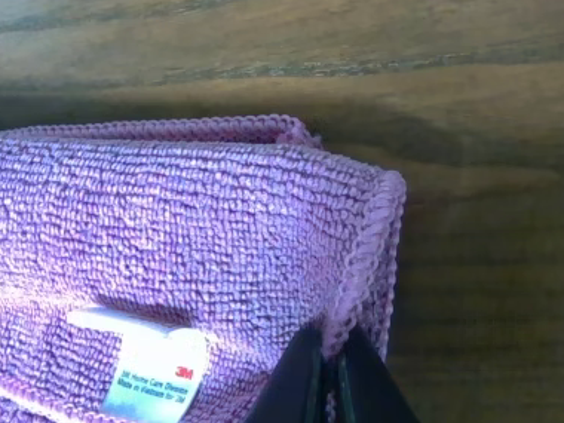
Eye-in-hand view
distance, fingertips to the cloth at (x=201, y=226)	3.7 cm.
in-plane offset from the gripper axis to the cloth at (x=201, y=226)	Left by 2.5 cm, then up by 2.3 cm.
